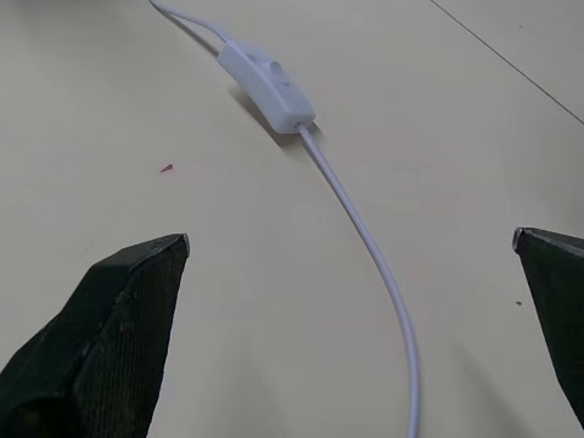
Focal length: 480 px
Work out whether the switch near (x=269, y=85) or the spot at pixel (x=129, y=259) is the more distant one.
switch near (x=269, y=85)
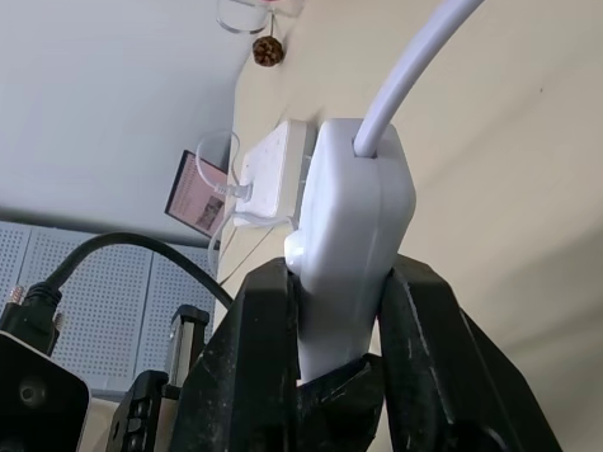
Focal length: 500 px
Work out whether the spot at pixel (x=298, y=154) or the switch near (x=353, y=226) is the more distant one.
spot at pixel (x=298, y=154)
